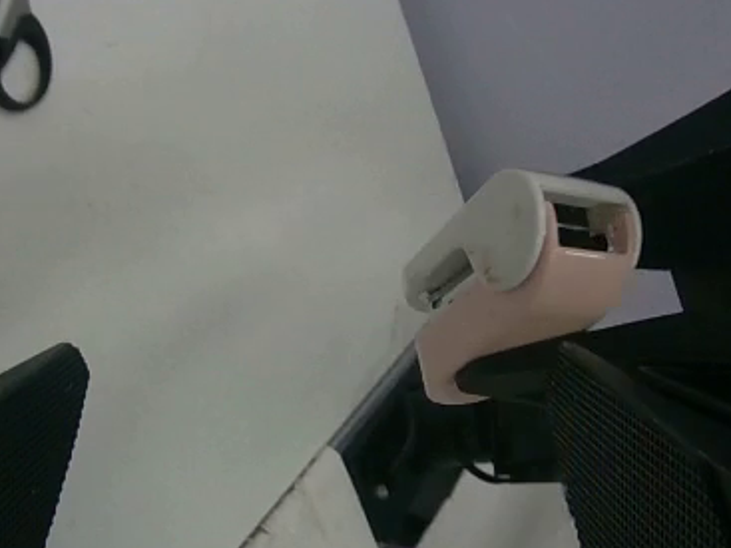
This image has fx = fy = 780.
**Verify: the point at (299, 453) has smaller depth from the camera than the point at (156, 407).**
nope

**camera to the point at (190, 483) distance pls
Roughly is fine.**
~399 millimeters

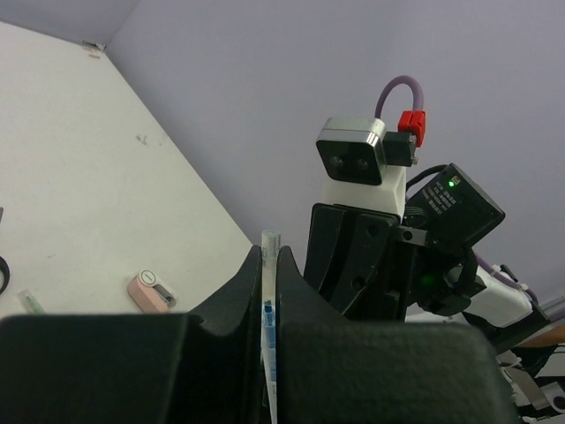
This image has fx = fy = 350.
**Verify: the point at (534, 32) has smaller depth from the camera than the point at (123, 294).**
nope

**camera to the point at (115, 17) distance pls
Roughly is fine.**
~763 millimeters

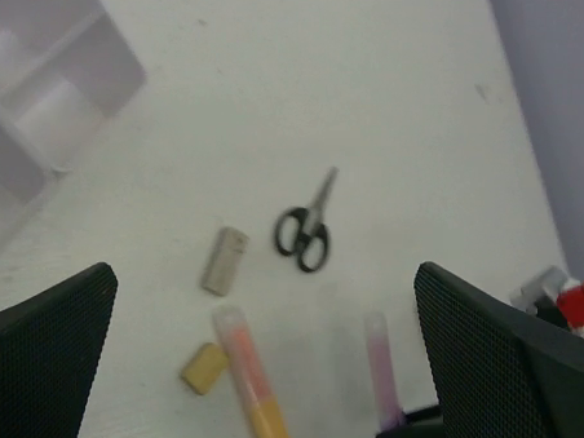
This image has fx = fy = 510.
**Verify: the point at (408, 217) has smaller depth from the camera than the point at (125, 213).**
nope

**camera to the point at (420, 21) distance pls
Roughly is fine.**
~658 millimeters

